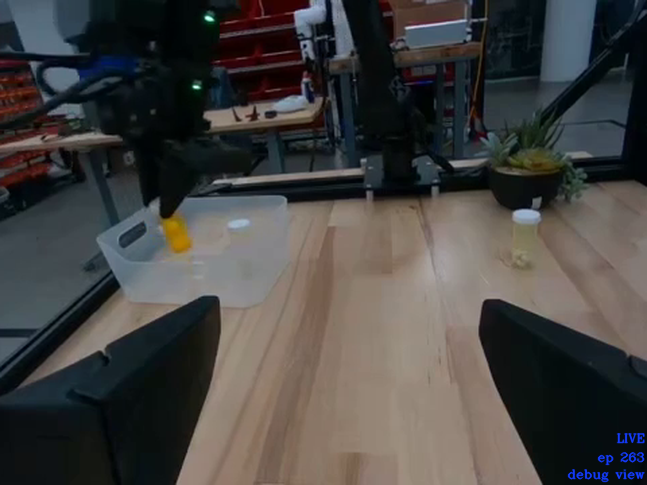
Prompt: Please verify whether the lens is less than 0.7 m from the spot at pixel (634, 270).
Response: yep

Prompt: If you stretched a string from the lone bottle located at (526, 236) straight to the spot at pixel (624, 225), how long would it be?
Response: about 0.18 m

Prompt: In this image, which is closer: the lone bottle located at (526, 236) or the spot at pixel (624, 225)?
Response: the lone bottle located at (526, 236)

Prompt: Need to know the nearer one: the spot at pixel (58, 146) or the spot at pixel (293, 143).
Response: the spot at pixel (58, 146)

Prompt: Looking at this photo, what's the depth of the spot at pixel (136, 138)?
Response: about 0.39 m

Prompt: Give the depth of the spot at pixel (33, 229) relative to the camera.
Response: about 3.53 m

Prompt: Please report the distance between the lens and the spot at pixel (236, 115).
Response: about 2.36 m

